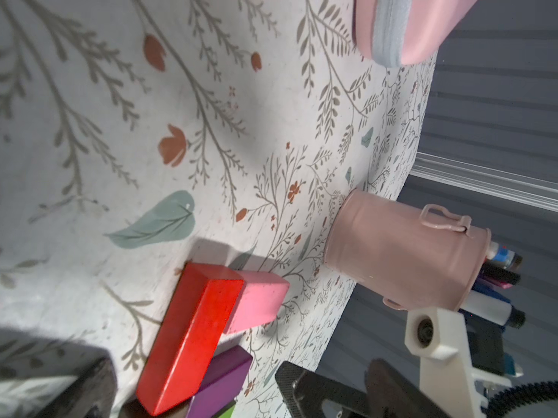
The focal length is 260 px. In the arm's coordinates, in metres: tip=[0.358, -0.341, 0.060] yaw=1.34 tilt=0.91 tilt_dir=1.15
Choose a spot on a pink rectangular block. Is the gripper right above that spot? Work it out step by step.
Pink rectangular block: pixel (264, 291)
Where the gripper would land: (198, 333)
Error right in the image ≈ 0.046 m
Error up in the image ≈ -0.014 m, after correcting for the viewing angle (in raw pixels, the point is above the landing spot)
Image right, in the arm's axes = (cos(yaw), sin(yaw)) = (cos(1.34), sin(1.34)) = (0.229, 0.973)
Image up, in the arm's axes = (-sin(yaw), cos(yaw)) = (-0.973, 0.229)
Move = error right * image right + error up * image up = 0.046 * (0.229, 0.973) + (-0.014) * (-0.973, 0.229) = (0.024, 0.042) m
Target = tip + move = (0.358, -0.341) + (0.024, 0.042) = (0.382, -0.299) m
Length of the move = sqrt(0.024^2 + 0.042^2) = 0.048 m
Lined up (within 0.02 m)? 0.048 >= 0.02, so no
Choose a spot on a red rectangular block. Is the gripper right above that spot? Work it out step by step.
Red rectangular block: pixel (209, 286)
Where the gripper would land: (198, 333)
Error right in the image ≈ 0.009 m
Error up in the image ≈ 0.020 m
Image right, in the arm's axes = (cos(yaw), sin(yaw)) = (cos(1.34), sin(1.34)) = (0.229, 0.973)
Image up, in the arm's axes = (-sin(yaw), cos(yaw)) = (-0.973, 0.229)
Move = error right * image right + error up * image up = 0.009 * (0.229, 0.973) + 0.020 * (-0.973, 0.229) = (-0.017, 0.013) m
Target = tip + move = (0.358, -0.341) + (-0.017, 0.013) = (0.341, -0.328) m
Length of the move = sqrt((-0.017)^2 + 0.013^2) = 0.021 m
Lined up (within 0.02 m)? 0.021 >= 0.02, so no
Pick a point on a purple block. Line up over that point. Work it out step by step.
Purple block: pixel (221, 385)
Where the gripper would land: (198, 333)
Error right in the image ≈ 0.010 m
Error up in the image ≈ -0.059 m
Image right, in the arm's axes = (cos(yaw), sin(yaw)) = (cos(1.34), sin(1.34)) = (0.229, 0.973)
Image up, in the arm's axes = (-sin(yaw), cos(yaw)) = (-0.973, 0.229)
Move = error right * image right + error up * image up = 0.010 * (0.229, 0.973) + (-0.059) * (-0.973, 0.229) = (0.060, -0.004) m
Target = tip + move = (0.358, -0.341) + (0.060, -0.004) = (0.418, -0.345) m
Length of the move = sqrt(0.060^2 + (-0.004)^2) = 0.060 m
Lined up to begin with (within 0.02 m)? 0.060 >= 0.02, so no
